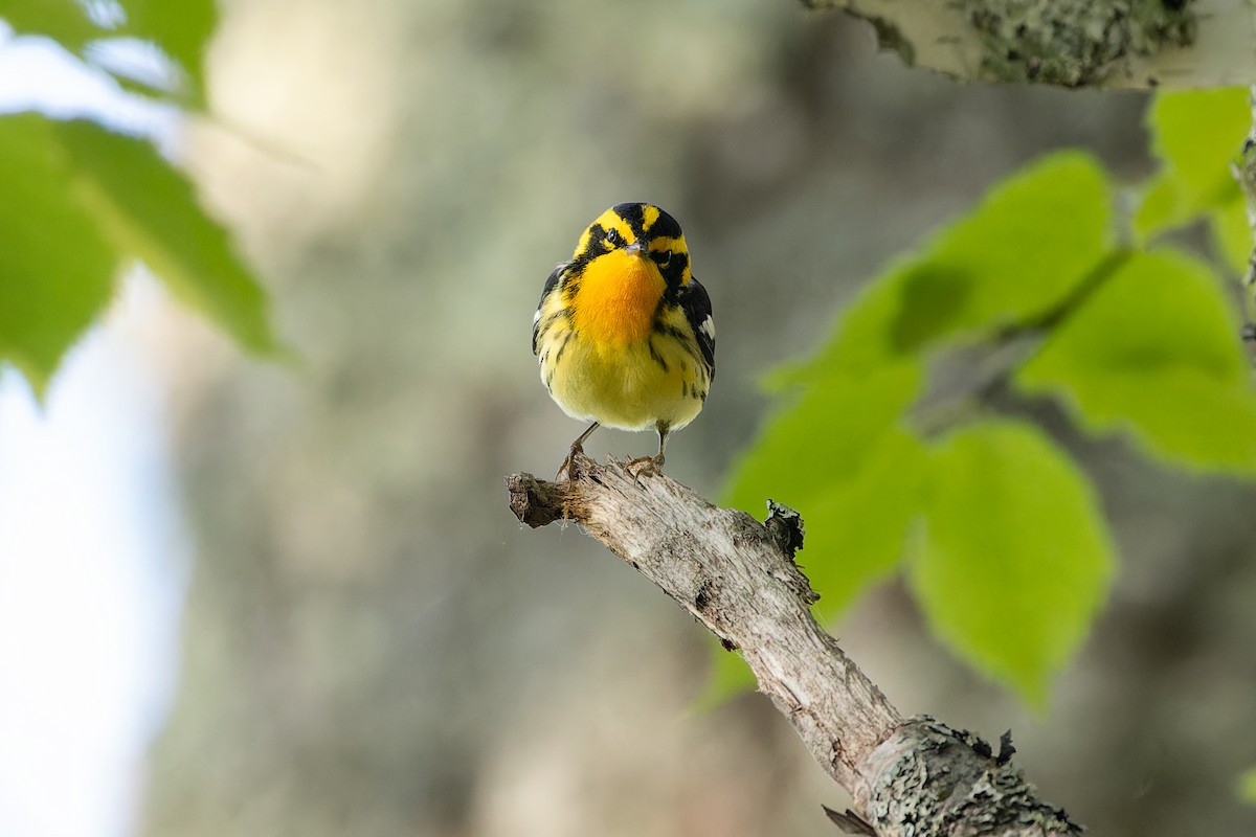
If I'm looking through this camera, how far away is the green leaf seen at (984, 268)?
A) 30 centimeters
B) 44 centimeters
B
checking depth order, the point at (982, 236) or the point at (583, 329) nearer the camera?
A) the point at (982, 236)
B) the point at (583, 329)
A
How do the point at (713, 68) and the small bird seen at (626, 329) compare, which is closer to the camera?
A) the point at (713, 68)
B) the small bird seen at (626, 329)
B
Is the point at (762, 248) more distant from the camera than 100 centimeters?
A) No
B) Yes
A
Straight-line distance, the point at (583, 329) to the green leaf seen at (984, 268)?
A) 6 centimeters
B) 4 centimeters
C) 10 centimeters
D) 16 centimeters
D
